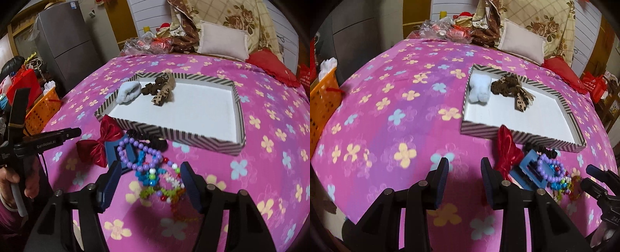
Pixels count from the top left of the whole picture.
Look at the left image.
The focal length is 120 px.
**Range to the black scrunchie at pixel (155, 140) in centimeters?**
21.0 cm.

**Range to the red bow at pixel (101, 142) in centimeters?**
22.7 cm.

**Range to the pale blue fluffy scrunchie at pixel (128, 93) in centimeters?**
32.3 cm.

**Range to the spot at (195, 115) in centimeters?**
24.8 cm.

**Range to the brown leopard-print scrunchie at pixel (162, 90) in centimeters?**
27.9 cm.

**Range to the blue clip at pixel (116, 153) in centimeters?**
20.3 cm.

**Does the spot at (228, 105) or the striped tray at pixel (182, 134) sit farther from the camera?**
The spot at (228, 105).

